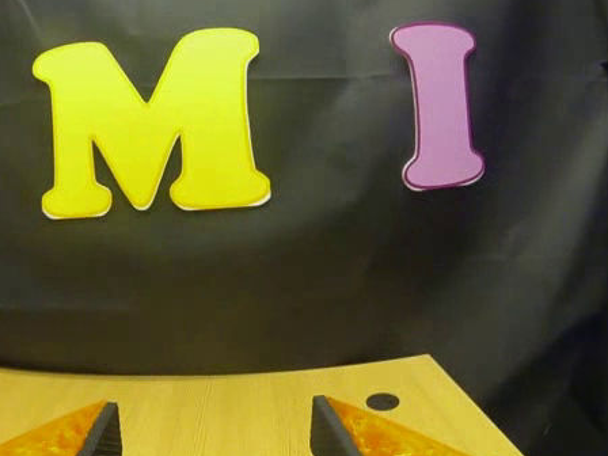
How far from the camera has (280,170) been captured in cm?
65.9

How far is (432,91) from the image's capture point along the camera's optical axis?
0.681m

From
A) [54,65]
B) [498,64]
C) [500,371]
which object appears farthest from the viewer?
[500,371]

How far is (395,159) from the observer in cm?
69.1

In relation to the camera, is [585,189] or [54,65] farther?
[585,189]

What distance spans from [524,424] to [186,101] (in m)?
1.106

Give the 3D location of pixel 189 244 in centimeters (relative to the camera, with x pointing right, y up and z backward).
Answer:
(-17.5, -3.0, -65.0)

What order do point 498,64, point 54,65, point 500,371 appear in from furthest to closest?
point 500,371
point 498,64
point 54,65

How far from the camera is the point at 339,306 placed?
29.37 inches

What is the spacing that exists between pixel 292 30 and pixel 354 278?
475 millimetres

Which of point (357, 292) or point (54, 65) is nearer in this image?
point (54, 65)

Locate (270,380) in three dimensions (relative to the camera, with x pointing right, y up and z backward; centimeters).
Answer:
(-5.1, -31.3, -74.3)

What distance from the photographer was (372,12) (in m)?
0.652

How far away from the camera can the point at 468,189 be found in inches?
28.73

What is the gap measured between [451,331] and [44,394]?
0.763 meters

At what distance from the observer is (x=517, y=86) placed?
2.323ft

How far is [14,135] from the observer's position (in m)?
0.568

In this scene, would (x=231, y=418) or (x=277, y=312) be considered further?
(x=277, y=312)

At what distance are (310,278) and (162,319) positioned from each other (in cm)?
25.9

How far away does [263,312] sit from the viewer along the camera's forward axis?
2.366 ft

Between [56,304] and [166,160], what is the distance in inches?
13.30

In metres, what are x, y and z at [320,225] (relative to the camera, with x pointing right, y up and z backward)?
(0.027, 0.003, -0.685)

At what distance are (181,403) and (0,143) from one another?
0.575 m
